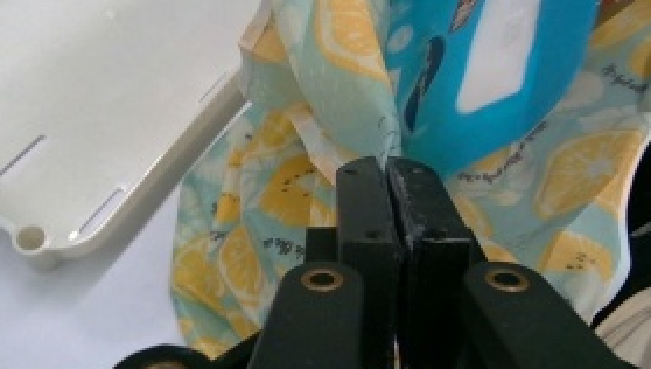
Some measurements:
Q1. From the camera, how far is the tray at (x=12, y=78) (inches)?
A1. 12.3 in

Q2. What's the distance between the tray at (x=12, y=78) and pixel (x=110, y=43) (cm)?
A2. 6.4 cm

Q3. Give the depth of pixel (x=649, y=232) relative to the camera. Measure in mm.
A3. 543 mm

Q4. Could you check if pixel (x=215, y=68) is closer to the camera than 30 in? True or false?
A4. true

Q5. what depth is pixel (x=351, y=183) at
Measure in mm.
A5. 101 mm

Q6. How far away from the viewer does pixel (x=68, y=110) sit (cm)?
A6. 31.6 cm

